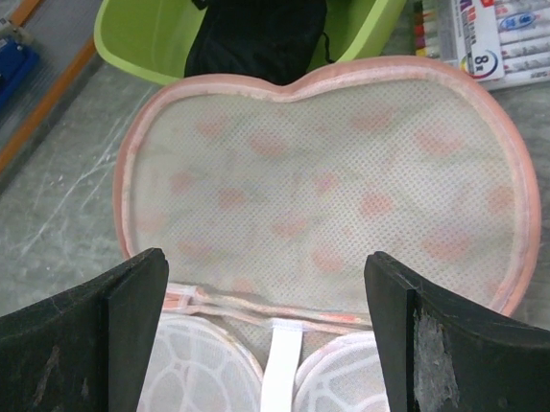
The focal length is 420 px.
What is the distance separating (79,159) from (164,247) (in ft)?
0.617

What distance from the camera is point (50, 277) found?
1.399ft

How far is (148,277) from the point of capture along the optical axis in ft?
0.422

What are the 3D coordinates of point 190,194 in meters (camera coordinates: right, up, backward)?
(-0.069, 0.010, -0.340)

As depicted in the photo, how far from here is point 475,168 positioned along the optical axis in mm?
258

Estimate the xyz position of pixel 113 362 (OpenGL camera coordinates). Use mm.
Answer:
(-40, -39, -103)

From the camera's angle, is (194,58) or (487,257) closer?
(487,257)

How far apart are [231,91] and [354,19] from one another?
156 mm

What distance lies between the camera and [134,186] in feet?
1.158

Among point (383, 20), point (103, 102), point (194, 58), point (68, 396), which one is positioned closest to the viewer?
point (68, 396)

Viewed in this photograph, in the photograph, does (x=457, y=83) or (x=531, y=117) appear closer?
(x=457, y=83)

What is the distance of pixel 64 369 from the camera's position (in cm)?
8.0

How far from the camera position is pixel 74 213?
44.2cm

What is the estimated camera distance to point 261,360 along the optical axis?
0.304m

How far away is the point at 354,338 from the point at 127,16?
0.365 m

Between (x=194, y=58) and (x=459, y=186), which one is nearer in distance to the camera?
(x=459, y=186)

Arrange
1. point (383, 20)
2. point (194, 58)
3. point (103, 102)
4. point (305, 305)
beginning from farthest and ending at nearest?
point (103, 102)
point (194, 58)
point (305, 305)
point (383, 20)

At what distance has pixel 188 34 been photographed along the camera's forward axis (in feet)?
1.480

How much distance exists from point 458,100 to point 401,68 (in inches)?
1.61

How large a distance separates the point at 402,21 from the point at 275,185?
184mm

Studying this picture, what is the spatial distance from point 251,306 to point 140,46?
28.9 centimetres

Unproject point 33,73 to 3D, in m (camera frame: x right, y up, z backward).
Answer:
(-0.309, 0.169, -0.533)

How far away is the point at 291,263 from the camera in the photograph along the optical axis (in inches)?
12.56
